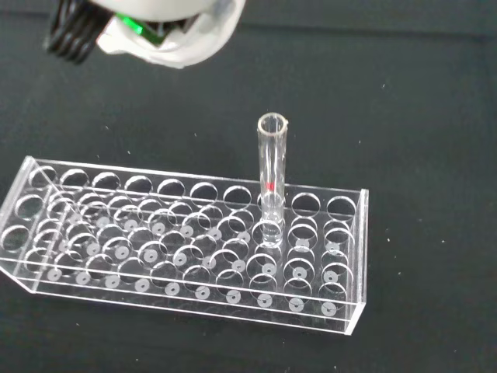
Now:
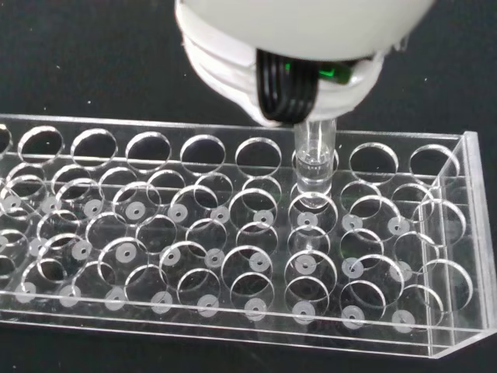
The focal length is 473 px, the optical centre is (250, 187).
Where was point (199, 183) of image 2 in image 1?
[201, 212]
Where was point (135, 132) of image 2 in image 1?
[163, 178]
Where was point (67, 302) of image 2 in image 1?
[112, 286]
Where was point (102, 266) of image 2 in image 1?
[135, 264]
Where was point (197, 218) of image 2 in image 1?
[198, 234]
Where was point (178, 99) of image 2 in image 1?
[189, 153]
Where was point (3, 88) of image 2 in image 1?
[68, 140]
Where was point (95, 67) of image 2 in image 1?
[133, 129]
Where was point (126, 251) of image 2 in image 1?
[151, 254]
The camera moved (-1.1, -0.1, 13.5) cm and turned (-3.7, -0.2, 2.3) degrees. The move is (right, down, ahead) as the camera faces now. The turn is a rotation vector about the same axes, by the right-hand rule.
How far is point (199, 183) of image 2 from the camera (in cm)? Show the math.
Match in image 1: (201, 212)
Lens distortion: small
Without the rotation = (201, 212) rotated by (3.7, 0.2, -2.3) degrees = (203, 183)
Parallax in x = 203 - 199 = 4 px, too small to triangulate
Depth ~ 27.0 cm
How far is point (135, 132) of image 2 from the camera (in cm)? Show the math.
Match in image 1: (163, 178)
Lens distortion: small
Without the rotation = (163, 178) rotated by (3.7, 0.2, -2.3) degrees = (164, 151)
Parallax in x = 164 - 135 = 29 px
Pixels from centre = 164 - 250 = -86 px
Depth = (focal length * move right - pixels from centre * move ahead) / parallax = (473 * (-1.1) - (-86) * 13.5) / 29 = (-520.3 - (-1161)) / 29 = 640.7 / 29 = 22.1 cm
